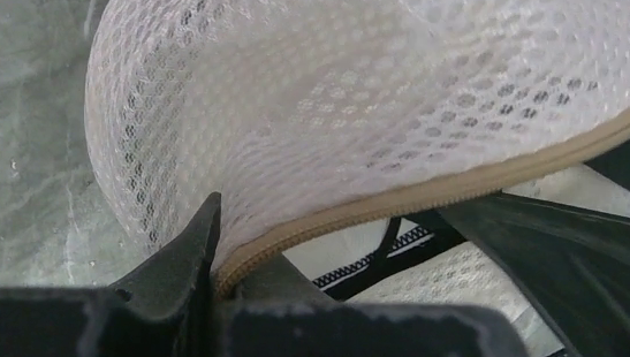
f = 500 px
From the viewpoint of this photo, the spot at (515,141) is 0.102 meters away.
For the spot at (440,8) versus the spot at (628,303), the deeper object is the spot at (628,303).
The actual distance between the spot at (243,226) and the spot at (515,141) is close to 0.056 meters.
The spot at (298,295) lies at roughly 0.077 meters from the camera.
Measured from the camera, the spot at (19,134) is 0.165 meters away.
In camera coordinates, the spot at (427,77) has a depth of 0.103 meters.
The spot at (243,226) lies at roughly 0.103 meters from the camera.
